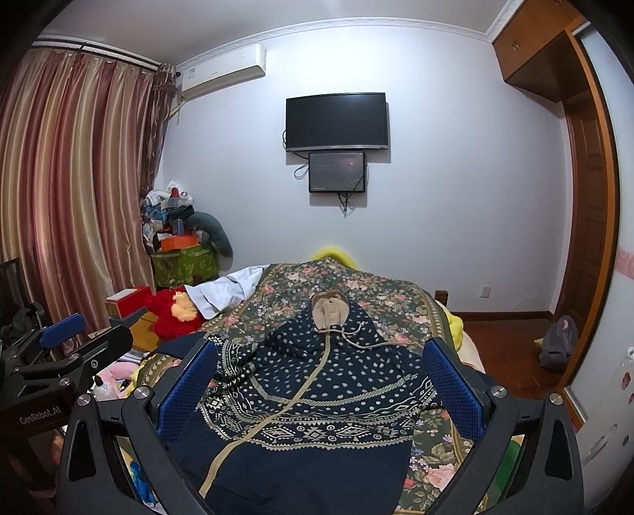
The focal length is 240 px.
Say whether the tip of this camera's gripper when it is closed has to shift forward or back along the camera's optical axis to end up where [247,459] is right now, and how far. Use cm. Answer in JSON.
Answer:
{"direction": "forward", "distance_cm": 10.4}

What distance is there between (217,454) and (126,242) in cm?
192.4

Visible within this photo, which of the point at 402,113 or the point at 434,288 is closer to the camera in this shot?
the point at 402,113

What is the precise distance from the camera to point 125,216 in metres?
1.479

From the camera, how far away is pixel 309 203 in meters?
1.795

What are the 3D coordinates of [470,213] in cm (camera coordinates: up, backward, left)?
(40.4, -154.8, -114.6)

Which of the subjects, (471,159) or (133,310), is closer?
(133,310)

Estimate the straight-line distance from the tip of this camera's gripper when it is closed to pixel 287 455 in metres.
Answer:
0.241

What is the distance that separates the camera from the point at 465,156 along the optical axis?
4.718 ft

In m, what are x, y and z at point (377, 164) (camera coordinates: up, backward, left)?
(0.738, -1.612, -0.424)

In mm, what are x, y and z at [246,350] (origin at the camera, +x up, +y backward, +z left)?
(-222, -601, 190)

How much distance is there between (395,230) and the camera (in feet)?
5.632

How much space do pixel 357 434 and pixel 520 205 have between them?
2076 millimetres

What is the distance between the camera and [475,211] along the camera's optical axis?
1532 mm

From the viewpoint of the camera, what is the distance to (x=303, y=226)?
6.081ft

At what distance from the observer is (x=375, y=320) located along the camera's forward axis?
694 millimetres

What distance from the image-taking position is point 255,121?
1690 mm

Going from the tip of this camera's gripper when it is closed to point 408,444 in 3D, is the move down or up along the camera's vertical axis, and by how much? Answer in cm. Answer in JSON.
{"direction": "down", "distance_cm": 21.7}

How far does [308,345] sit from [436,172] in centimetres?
155.5

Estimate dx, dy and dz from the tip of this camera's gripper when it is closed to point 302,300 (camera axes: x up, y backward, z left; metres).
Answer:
(-0.091, -0.791, 0.061)

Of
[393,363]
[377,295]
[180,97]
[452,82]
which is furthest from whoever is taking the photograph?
[180,97]

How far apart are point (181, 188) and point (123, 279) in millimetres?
1014

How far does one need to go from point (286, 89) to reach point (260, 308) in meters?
1.734

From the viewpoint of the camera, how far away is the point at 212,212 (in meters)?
1.968

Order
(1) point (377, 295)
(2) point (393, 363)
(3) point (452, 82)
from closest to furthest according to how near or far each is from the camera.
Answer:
1. (2) point (393, 363)
2. (1) point (377, 295)
3. (3) point (452, 82)

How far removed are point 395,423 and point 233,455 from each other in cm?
25.3
